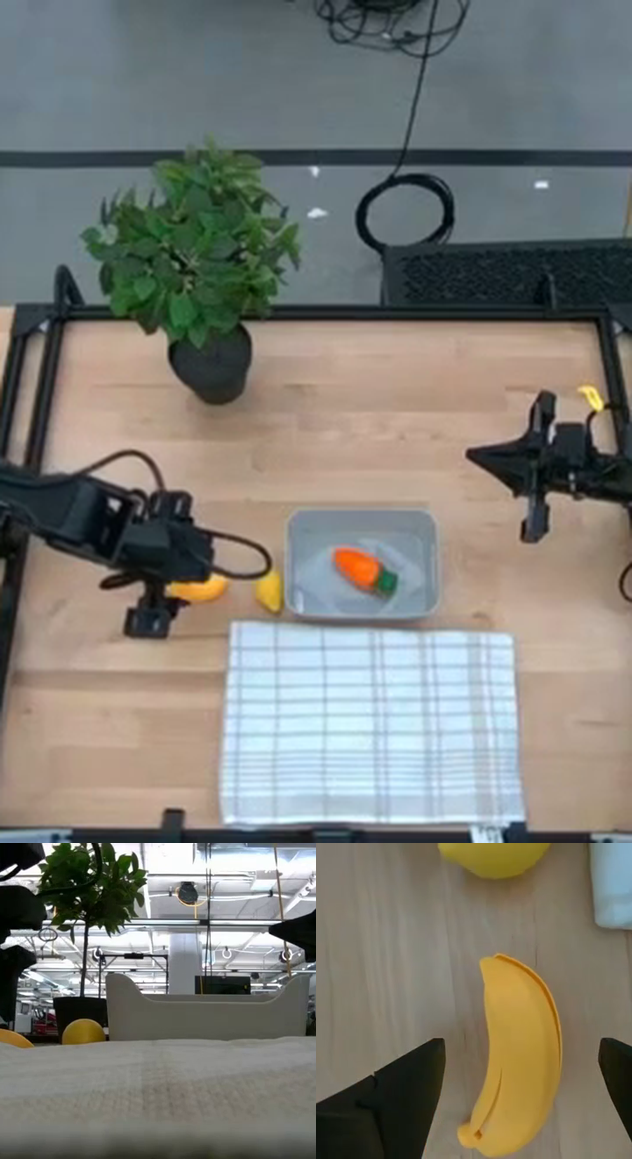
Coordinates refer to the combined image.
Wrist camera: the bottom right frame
the yellow-orange banana at pixel (519, 1062) gripper-relative location: 0.2 centimetres left, then 0.9 centimetres down, then 0.8 centimetres forward
